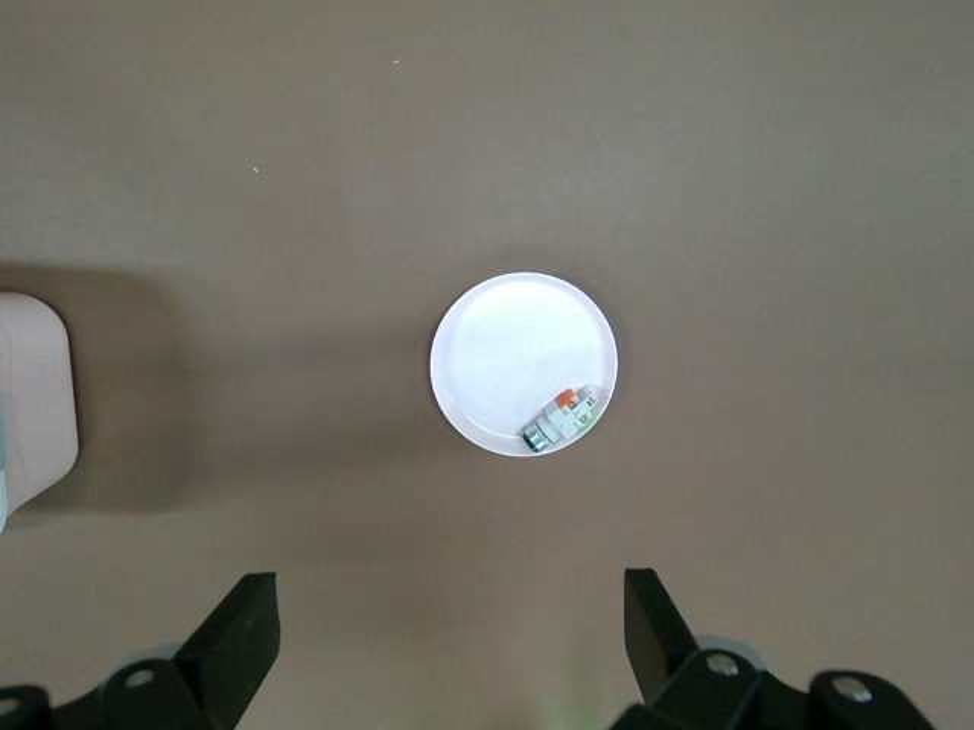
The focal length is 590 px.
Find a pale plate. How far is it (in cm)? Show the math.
Position in the image: (522, 338)
Endpoints: (441, 410), (600, 310)
Span in pixels = √((600 - 441)² + (410 - 310)²) = 188 px
True span ≈ 18.5 cm
Distance from the camera = focal length × true span / span in pixels = 590 × 18.5 / 188 = 58.1 cm
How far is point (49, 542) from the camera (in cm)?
63.1
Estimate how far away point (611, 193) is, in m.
0.567
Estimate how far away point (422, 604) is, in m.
0.647
